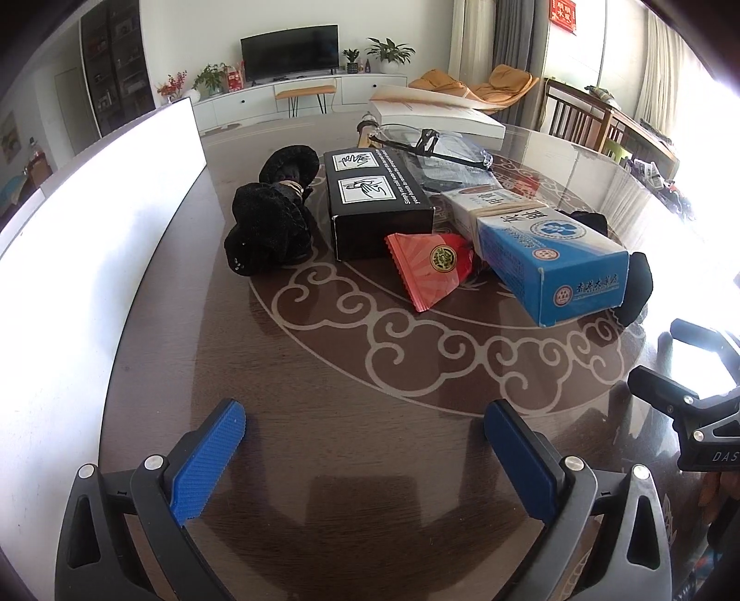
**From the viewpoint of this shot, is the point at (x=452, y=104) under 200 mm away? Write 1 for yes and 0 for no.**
0

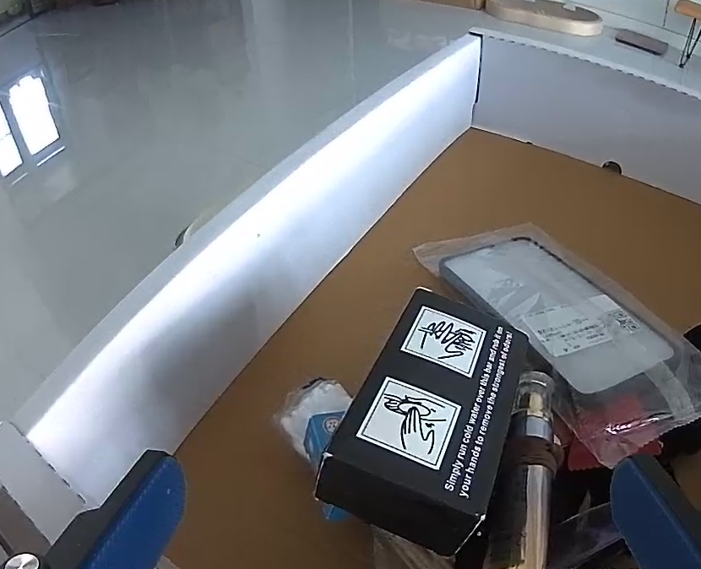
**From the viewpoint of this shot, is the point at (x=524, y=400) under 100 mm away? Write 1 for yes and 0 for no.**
0

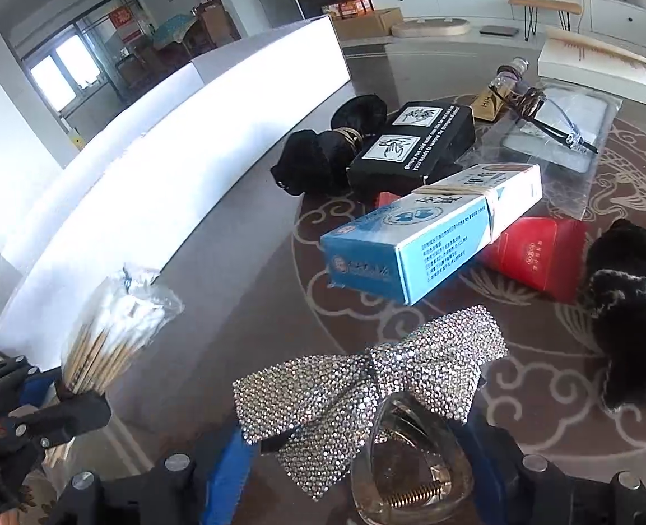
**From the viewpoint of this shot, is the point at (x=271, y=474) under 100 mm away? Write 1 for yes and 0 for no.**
0

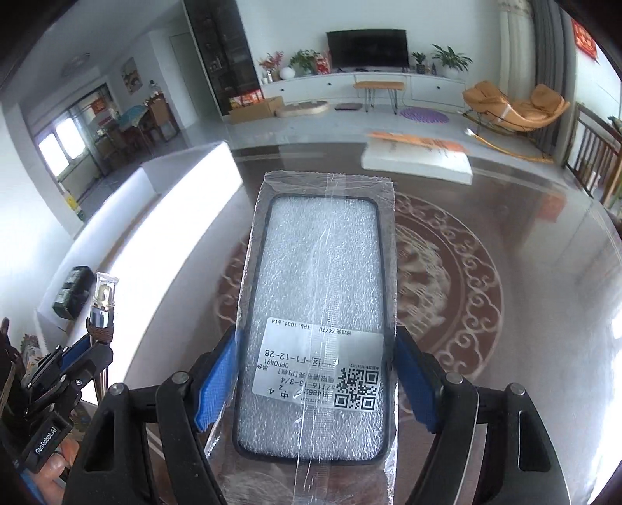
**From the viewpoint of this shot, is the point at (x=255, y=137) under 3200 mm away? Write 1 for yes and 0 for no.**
1

